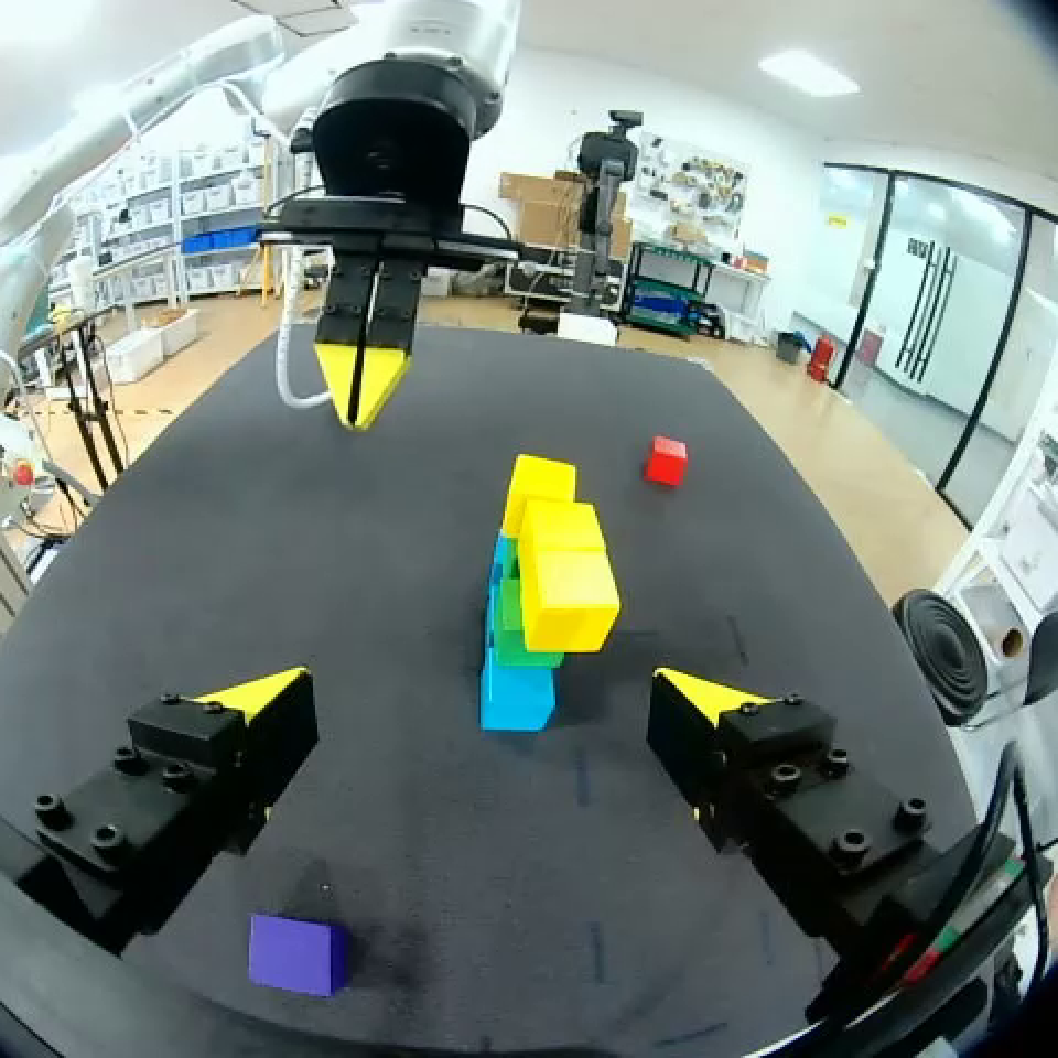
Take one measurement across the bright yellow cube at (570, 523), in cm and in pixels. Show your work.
Real size ≈ 3.3 cm
Edges: (522, 526), (599, 522)
Size in pixels = √((599 - 522)² + (526 - 522)²) = 77 px
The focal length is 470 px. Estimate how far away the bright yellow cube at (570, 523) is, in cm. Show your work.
Distance = focal length × real size / size in pixels = 470 × 3.3 / 77 = 20.1 cm
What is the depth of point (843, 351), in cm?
333.2
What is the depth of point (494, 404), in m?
0.47
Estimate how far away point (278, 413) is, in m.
0.42
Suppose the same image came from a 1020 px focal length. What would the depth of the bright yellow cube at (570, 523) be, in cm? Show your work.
Distance = focal length × real size / size in pixels = 1020 × 3.3 / 77 = 43.7 cm
